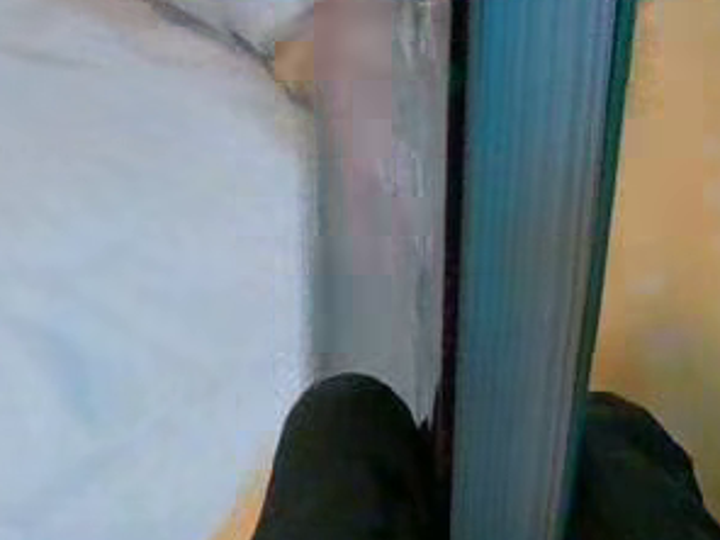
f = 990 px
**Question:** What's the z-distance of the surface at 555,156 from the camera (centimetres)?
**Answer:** 6.2 cm.

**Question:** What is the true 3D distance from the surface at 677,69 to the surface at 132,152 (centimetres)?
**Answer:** 27.0 cm.

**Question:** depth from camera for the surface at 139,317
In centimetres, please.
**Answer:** 40.2 cm.

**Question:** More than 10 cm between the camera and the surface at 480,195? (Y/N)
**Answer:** N.

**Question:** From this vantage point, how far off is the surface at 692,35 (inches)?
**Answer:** 16.7 in.

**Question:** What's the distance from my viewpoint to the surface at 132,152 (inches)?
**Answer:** 20.3 in.

